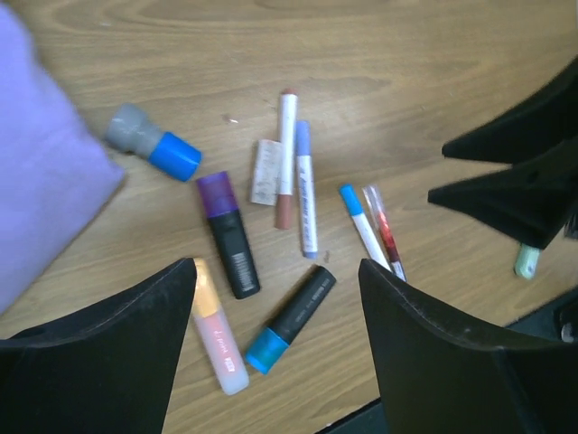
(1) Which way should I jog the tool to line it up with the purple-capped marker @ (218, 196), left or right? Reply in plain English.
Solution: My answer: left.
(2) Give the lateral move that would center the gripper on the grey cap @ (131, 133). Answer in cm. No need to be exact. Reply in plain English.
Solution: Estimate: 10 centimetres to the left.
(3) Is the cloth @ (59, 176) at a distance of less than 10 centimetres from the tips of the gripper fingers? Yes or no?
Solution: no
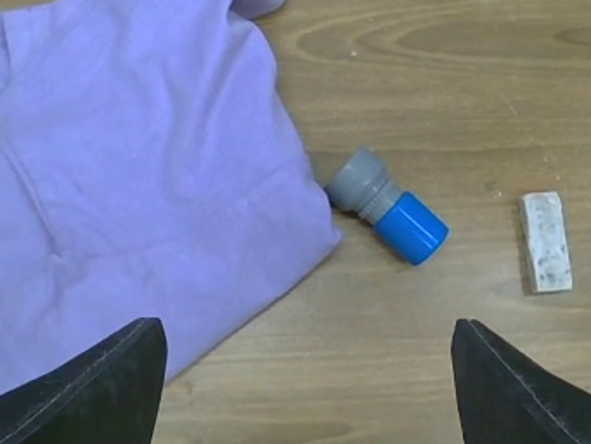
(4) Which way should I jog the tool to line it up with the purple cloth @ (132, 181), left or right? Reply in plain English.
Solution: My answer: left.
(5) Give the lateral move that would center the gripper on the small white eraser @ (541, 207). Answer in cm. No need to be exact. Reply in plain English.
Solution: Estimate: 12 centimetres to the right.
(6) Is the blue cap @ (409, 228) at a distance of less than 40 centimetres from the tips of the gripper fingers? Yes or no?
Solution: yes
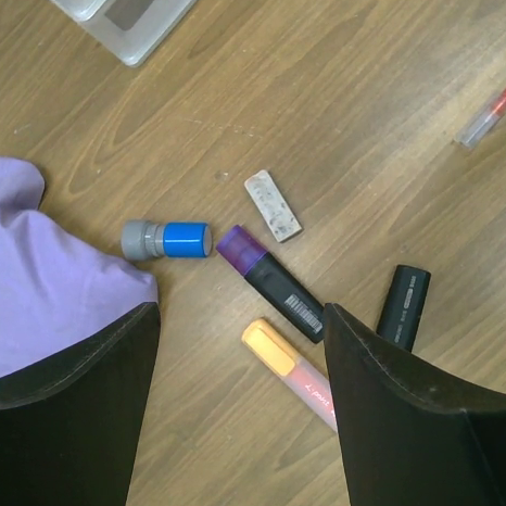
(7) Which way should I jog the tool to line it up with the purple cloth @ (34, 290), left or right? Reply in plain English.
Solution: My answer: left.
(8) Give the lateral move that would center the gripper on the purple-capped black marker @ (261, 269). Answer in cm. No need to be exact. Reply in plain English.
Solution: Estimate: 1 centimetre to the right.
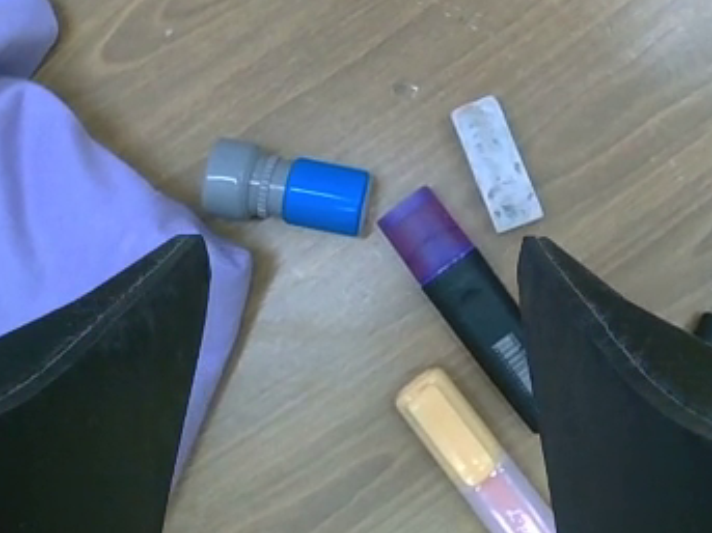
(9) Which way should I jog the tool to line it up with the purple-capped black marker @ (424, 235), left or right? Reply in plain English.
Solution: My answer: right.
